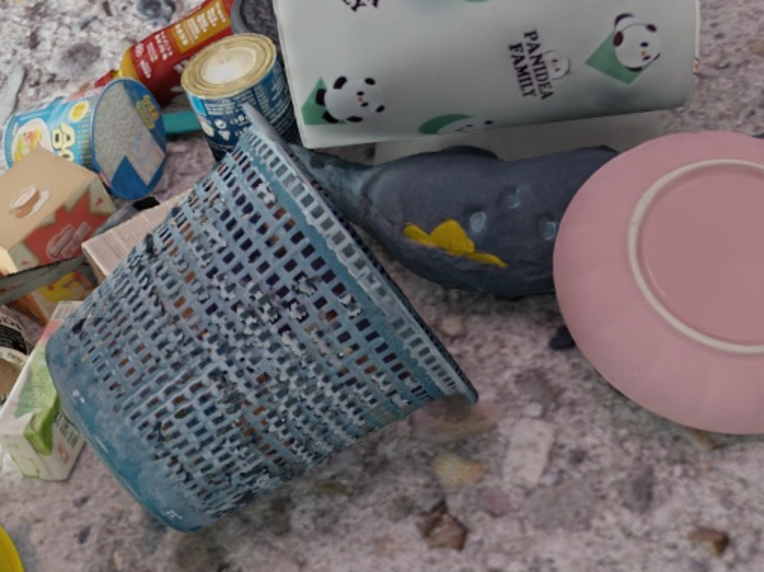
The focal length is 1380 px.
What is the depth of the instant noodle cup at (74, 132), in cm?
113.2
